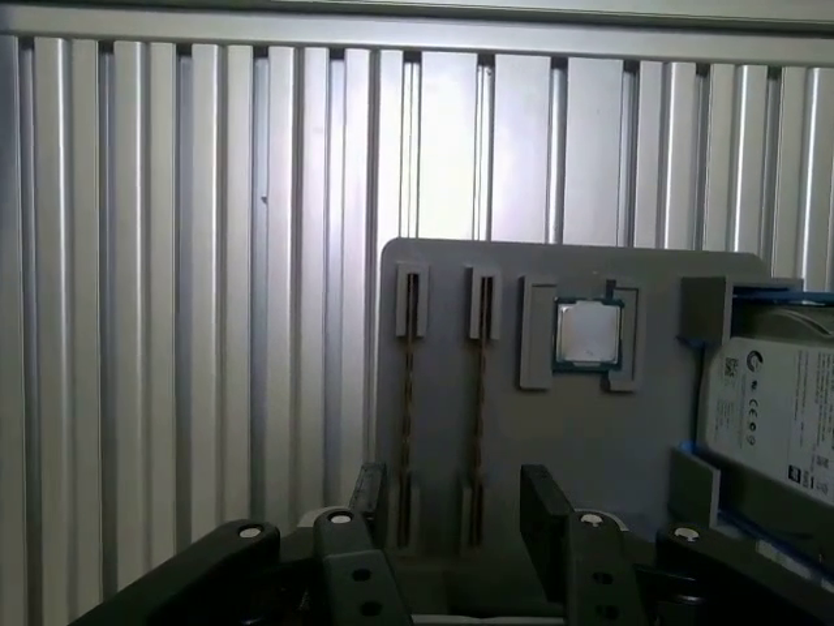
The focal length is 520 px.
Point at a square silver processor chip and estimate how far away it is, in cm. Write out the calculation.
Position in the image: (587, 338)
Endpoints: (586, 368), (589, 300)
Apparent size = √((589 − 586)² + (368 − 300)²) = 68 px
True size ≈ 3.5 cm
Distance = focal length × true size / apparent size = 520 × 3.5 / 68 = 26.8 cm
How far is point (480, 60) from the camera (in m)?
0.272
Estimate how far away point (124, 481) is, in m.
0.277
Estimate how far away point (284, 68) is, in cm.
26.9
